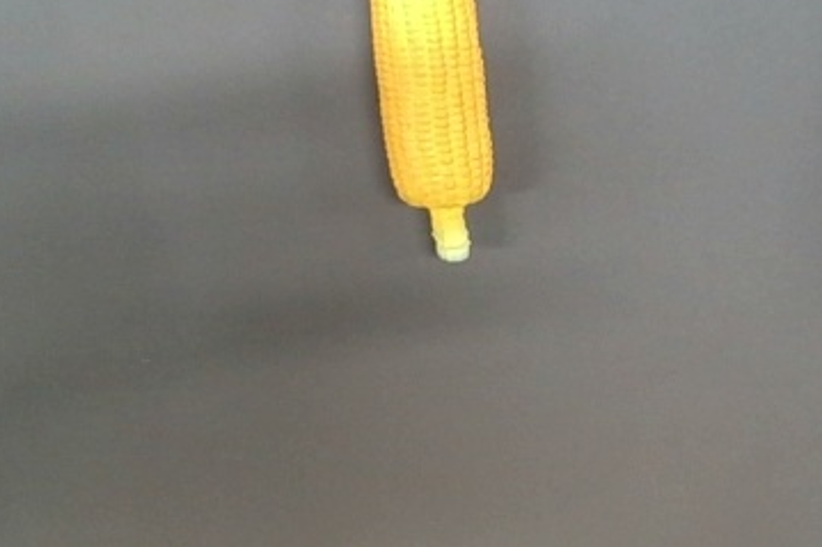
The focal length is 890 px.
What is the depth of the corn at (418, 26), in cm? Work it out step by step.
Physical size: about 4.9 cm
Edges: (369, 32), (476, 19)
Apparent size = sqrt((476 - 369)^2 + (32 - 19)^2) = 108 px
Distance from the camera = focal length * physical size / apparent size = 890 * 4.9 / 108 = 40.4 cm
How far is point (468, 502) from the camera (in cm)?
53.1
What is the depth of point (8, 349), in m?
0.503
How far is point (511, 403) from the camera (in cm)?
50.6
